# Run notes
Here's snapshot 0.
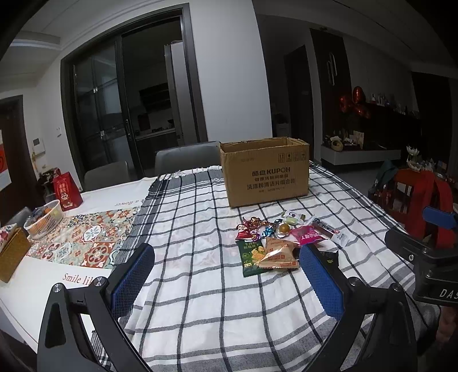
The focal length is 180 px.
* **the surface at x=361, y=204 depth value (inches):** 15.6
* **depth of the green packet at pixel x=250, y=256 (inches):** 12.1
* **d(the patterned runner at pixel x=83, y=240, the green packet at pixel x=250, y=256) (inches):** 20.1
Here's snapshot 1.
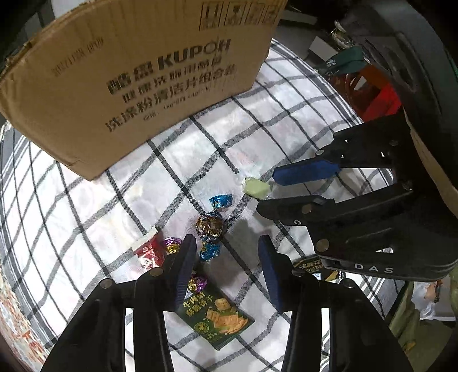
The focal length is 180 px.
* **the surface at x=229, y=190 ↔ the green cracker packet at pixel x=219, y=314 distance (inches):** 4.8
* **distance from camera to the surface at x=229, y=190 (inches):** 6.9
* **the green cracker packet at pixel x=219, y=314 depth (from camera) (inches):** 5.3
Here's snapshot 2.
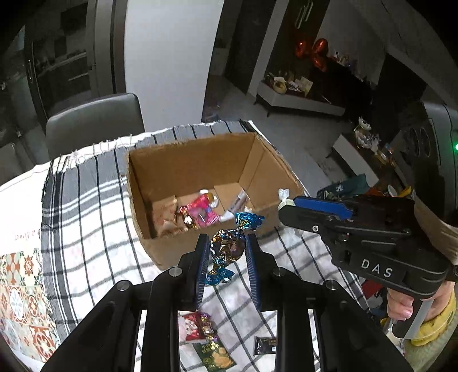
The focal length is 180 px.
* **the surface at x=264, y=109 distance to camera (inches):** 90.8
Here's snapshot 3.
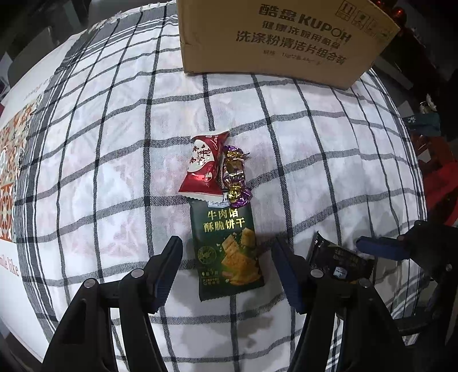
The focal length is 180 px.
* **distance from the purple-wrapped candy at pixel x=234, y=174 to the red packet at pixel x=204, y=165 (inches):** 0.9
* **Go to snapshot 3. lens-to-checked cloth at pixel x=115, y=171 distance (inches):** 5.4
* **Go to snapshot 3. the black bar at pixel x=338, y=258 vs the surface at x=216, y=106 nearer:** black bar at pixel x=338, y=258
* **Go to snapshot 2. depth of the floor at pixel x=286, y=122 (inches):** 87.3
